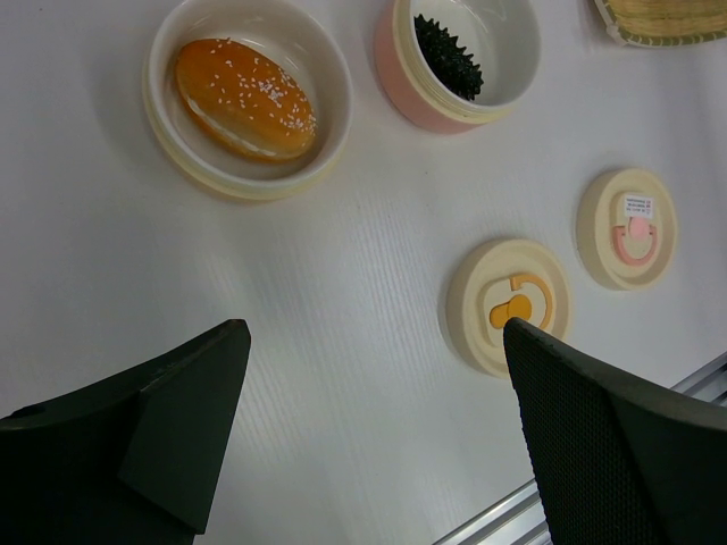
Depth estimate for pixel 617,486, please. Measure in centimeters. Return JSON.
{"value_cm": 7.8}
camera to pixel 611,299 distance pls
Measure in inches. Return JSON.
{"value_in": 16.7}
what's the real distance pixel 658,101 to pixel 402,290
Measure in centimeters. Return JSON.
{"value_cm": 34.7}
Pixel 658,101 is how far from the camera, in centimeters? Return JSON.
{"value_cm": 44.6}
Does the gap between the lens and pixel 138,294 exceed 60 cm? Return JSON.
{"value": false}
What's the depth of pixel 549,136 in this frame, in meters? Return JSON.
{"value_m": 0.389}
